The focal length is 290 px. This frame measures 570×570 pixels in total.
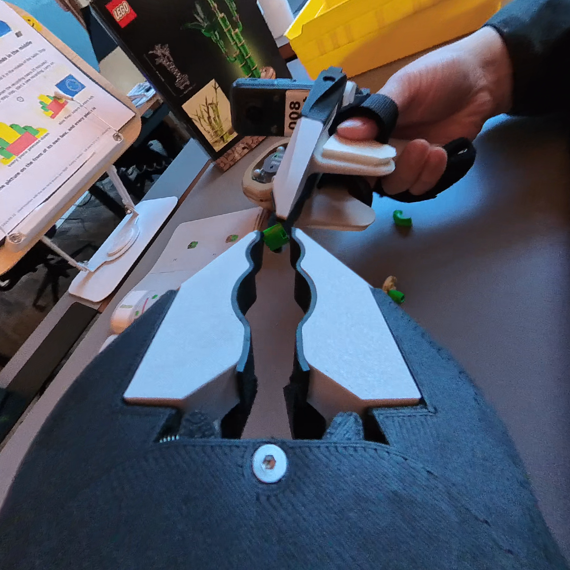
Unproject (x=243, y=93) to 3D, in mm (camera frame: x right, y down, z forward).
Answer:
(-35, -161, 230)

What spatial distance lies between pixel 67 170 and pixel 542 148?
525 millimetres

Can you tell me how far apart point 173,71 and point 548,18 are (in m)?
0.409

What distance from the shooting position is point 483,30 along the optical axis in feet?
0.640

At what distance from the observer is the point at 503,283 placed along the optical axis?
197 millimetres

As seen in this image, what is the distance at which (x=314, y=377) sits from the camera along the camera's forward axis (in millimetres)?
72

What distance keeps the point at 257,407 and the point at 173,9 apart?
48.4 cm

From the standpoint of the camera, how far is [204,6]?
360 millimetres

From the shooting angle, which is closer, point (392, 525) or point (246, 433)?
point (392, 525)

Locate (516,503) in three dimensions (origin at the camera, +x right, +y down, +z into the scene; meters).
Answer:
(0.038, 0.036, 0.053)

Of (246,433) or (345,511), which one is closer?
(345,511)

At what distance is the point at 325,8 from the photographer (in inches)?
20.57

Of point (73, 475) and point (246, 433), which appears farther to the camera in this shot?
point (246, 433)

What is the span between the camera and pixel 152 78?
0.380m

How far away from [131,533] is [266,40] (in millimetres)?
554

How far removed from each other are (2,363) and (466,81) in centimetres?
215.3

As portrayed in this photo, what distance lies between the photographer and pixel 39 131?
366 millimetres

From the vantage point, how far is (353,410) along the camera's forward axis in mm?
67

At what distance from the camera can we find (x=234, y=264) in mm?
107

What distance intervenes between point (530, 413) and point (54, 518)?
0.199m

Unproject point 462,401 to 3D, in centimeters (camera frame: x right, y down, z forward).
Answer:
(3.8, 2.4, 6.7)
